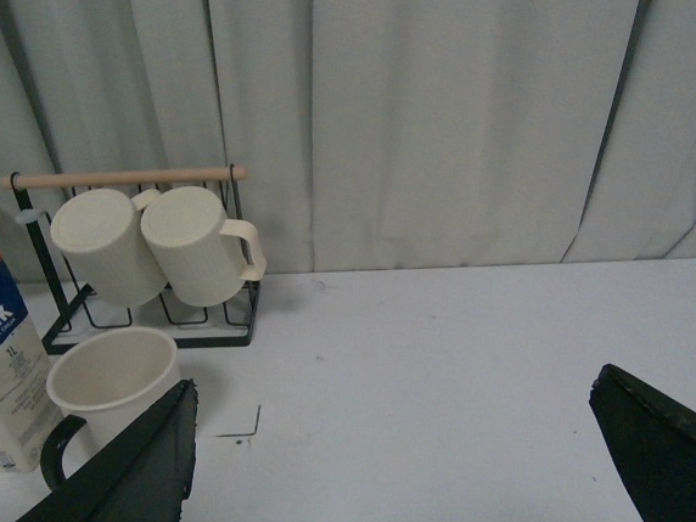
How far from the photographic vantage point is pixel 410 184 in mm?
575

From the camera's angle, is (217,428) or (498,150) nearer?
(217,428)

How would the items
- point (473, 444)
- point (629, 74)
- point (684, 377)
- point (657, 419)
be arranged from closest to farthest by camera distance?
point (657, 419) → point (473, 444) → point (684, 377) → point (629, 74)

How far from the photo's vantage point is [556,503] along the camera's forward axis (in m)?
0.355

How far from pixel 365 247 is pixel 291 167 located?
0.474 ft

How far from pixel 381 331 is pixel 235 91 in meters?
0.296

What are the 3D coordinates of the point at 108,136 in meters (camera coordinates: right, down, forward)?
(-0.259, -0.134, 0.518)

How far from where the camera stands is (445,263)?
0.651m

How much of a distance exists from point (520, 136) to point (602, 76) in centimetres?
9.8

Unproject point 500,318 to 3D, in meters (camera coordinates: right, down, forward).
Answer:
(0.175, 0.066, 0.558)

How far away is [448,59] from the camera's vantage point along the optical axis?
49.8 centimetres

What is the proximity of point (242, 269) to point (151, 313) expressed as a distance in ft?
0.484

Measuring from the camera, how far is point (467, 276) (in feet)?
2.085

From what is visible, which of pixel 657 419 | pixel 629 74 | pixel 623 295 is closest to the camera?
pixel 657 419

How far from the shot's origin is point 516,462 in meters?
0.387

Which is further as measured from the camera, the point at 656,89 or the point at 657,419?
the point at 656,89

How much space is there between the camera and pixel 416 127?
535mm

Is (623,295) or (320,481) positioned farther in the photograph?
(623,295)

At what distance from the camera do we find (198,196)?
0.441 m

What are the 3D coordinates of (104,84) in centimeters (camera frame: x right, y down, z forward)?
(-25.1, -18.1, 49.2)

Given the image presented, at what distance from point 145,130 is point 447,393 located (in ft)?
1.371

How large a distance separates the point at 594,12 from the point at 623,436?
51.2cm

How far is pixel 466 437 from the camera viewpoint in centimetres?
40.9
